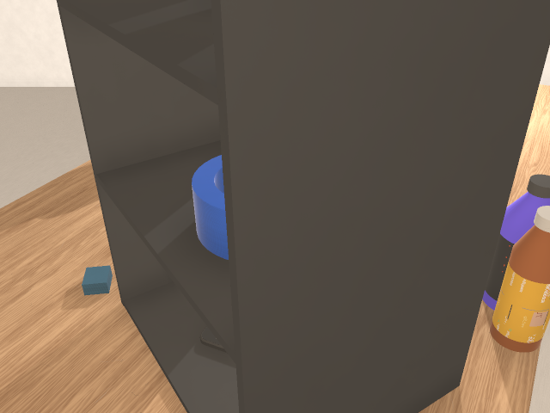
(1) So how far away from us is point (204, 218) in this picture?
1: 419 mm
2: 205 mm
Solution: 1
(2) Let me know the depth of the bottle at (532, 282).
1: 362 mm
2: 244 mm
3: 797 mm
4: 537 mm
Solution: 4
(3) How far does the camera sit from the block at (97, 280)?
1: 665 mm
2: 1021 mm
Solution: 1
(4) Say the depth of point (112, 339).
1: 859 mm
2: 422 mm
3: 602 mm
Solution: 3
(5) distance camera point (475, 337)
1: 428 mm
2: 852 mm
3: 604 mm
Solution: 3
